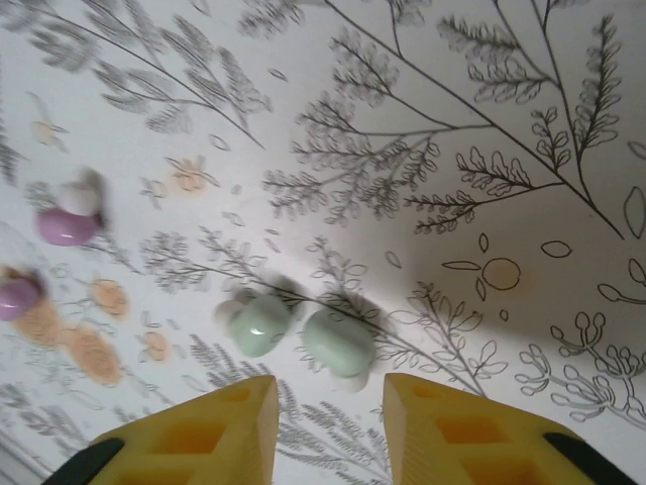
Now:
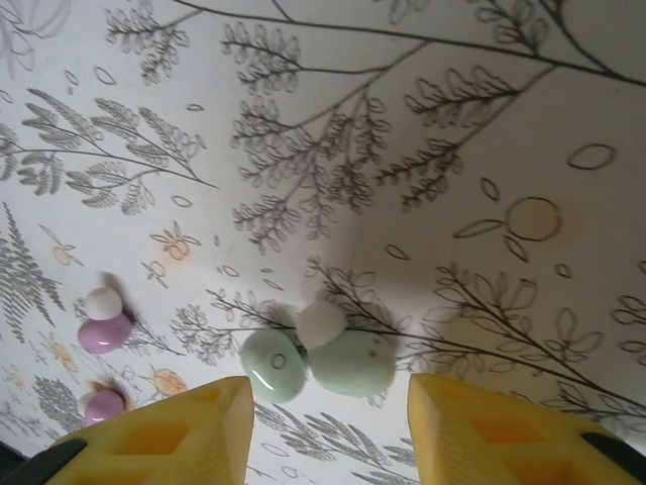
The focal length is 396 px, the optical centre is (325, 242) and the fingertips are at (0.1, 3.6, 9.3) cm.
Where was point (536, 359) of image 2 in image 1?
[456, 369]
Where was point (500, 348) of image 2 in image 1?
[435, 354]
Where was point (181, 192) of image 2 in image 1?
[223, 135]
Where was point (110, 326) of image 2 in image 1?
[79, 224]
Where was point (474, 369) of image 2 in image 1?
[408, 364]
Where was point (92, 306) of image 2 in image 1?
[67, 197]
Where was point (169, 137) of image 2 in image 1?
[237, 85]
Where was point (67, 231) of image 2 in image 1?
[65, 114]
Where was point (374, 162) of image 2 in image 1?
[411, 188]
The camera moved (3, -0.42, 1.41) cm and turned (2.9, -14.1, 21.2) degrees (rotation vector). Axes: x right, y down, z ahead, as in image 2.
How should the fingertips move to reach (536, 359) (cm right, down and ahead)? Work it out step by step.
Same point in image 1: (456, 369)
Lens distortion: small
Corrected for the turn = (456, 369) rotated by (-2.9, 14.1, -21.2) degrees = (627, 326)
Parallax in x = 627 - 536 = 91 px
Pixels from centre = 627 - 325 = 302 px
Depth = (focal length × move right - pixels from centre × move ahead) / parallax = (396 × 3 - 302 × 1.41) / 91 = (1188 - 425.82) / 91 = 762.18 / 91 = 8.4 cm
Right of the camera = (x - centre x) × depth / focal length = (536 - 325) × 8.4 / 396 = 4.5 cm
Down from the camera = (y - centre y) × depth / focal length = (359 - 242) × 8.4 / 396 = 2.5 cm
Offset = (right, down, depth) - fingertips = (4.5, 2.5, 8.4) - (0.1, 3.6, 9.3) = (4.4, -1.1, -0.9) cm
If I closed now, would that point be between the fingertips? maybe
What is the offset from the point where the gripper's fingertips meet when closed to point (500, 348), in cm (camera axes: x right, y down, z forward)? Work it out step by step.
Same point in image 1: (435, 354)
Lens distortion: small
Corrected for the turn = (435, 354) rotated by (-2.9, 14.1, -21.2) degrees = (594, 317)
Parallax in x = 594 - 500 = 94 px
Pixels from centre = 594 - 325 = 269 px
Depth = (focal length × move right - pixels from centre × move ahead) / parallax = (396 × 3 - 269 × 1.41) / 94 = (1188 - 379.29) / 94 = 808.71 / 94 = 8.6 cm
Right of the camera = (x - centre x) × depth / focal length = (500 - 325) × 8.6 / 396 = 3.8 cm
Down from the camera = (y - centre y) × depth / focal length = (348 - 242) × 8.6 / 396 = 2.3 cm
Offset = (right, down, depth) - fingertips = (3.8, 2.3, 8.6) - (0.1, 3.6, 9.3) = (3.7, -1.3, -0.7) cm
If I closed now, would that point be between the fingertips? maybe
